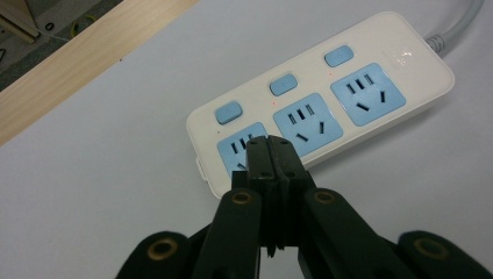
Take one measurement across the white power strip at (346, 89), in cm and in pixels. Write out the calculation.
Actual span ≈ 16.7 cm
Edge pixels: (198, 166), (429, 47)
Span in the image = √((429 − 198)² + (166 − 47)²) = 260 px
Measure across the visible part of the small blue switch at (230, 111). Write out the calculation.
Actual span ≈ 1.8 cm
Edge pixels: (216, 119), (240, 107)
Span in the image = √((240 − 216)² + (119 − 107)²) = 27 px
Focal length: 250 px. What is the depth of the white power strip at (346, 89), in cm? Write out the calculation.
Depth = focal length × actual span / span in the image = 250 × 16.7 / 260 = 16.1 cm
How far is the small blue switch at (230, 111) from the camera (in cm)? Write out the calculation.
Depth = focal length × actual span / span in the image = 250 × 1.8 / 27 = 16.7 cm
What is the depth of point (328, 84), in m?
0.166
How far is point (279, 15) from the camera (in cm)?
22.6
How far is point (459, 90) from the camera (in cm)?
17.8
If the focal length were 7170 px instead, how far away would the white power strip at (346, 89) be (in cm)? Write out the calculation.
Depth = focal length × actual span / span in the image = 7170 × 16.7 / 260 = 460.5 cm
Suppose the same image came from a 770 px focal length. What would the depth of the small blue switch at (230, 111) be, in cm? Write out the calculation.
Depth = focal length × actual span / span in the image = 770 × 1.8 / 27 = 51.3 cm
